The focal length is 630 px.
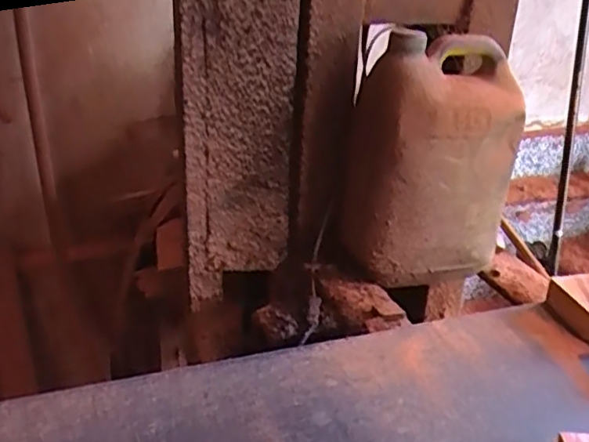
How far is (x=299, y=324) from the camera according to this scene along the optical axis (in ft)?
2.23

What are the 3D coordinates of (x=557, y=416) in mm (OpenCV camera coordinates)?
(209, 156, 502)

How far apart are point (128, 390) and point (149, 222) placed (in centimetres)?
74.4

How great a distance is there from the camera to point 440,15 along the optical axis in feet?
2.58

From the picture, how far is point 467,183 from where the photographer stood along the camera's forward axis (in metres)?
0.71

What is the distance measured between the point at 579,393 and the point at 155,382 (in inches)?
13.83

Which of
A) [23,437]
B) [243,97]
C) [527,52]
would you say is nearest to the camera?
[23,437]

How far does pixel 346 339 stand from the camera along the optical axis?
0.58 metres

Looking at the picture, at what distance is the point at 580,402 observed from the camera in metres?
0.52

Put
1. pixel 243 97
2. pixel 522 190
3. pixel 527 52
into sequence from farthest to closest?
1. pixel 522 190
2. pixel 527 52
3. pixel 243 97

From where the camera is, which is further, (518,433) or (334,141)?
(334,141)

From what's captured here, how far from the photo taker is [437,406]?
1.637 ft

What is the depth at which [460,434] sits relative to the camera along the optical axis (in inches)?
18.68

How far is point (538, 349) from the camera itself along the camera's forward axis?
0.57 meters

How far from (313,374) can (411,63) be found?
1.168 ft

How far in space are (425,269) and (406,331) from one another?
0.17m

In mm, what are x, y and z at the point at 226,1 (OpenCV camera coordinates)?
(-72, -234, 673)

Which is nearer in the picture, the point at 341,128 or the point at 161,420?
the point at 161,420

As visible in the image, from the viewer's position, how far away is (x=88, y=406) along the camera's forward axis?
477mm

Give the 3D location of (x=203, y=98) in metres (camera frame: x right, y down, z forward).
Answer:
(-0.099, -0.133, 0.686)

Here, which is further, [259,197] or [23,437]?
[259,197]

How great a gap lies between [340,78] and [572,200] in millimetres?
1282

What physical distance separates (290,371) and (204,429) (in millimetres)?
92
